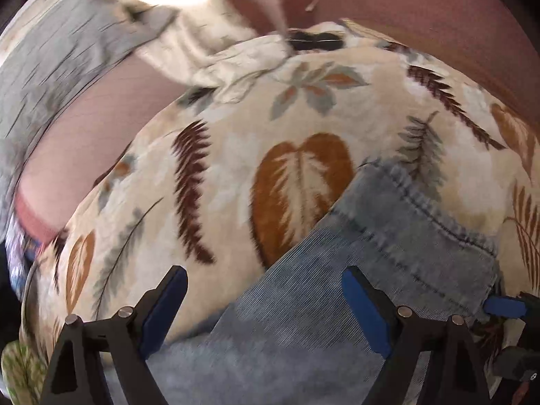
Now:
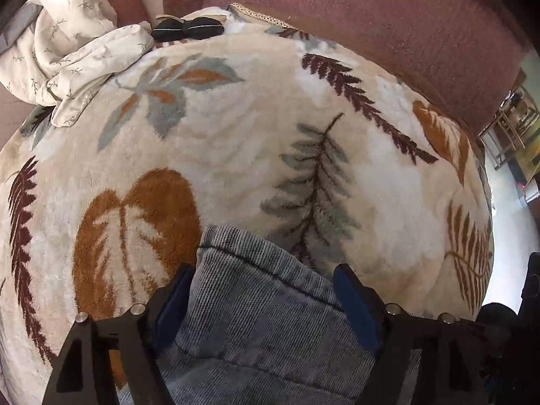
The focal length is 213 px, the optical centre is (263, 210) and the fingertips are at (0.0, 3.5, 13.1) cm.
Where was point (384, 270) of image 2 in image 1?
[462, 210]
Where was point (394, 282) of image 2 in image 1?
[469, 220]
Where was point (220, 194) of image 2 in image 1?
[364, 150]
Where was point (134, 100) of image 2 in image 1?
[293, 90]
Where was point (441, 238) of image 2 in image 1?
[504, 201]
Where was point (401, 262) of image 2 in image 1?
[474, 208]
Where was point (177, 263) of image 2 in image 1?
[337, 184]
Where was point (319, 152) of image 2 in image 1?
[422, 134]
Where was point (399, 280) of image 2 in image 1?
[472, 220]
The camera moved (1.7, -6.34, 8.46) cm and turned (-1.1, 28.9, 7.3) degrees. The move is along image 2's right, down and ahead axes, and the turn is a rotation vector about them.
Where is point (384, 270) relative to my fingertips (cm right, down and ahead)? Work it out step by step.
In image 1: (462, 210)
Lens distortion: too large to triangulate
Depth ~ 12.5 cm
Right of the camera ~ 8.3 cm
Down from the camera ~ 4.1 cm
From the fingertips = (right, down, depth) - fingertips = (8.3, 4.1, 12.5) - (0.0, 3.5, 13.1) = (8.3, 0.6, -0.6) cm
Between the fingers? no
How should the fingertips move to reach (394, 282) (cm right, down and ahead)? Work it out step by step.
In image 1: (469, 220)
Lens distortion: too large to triangulate
Depth ~ 12.1 cm
Right of the camera ~ 9.1 cm
Down from the camera ~ 5.0 cm
From the fingertips = (right, down, depth) - fingertips = (9.1, 5.0, 12.1) - (0.0, 3.5, 13.1) = (9.1, 1.5, -1.0) cm
Between the fingers? no
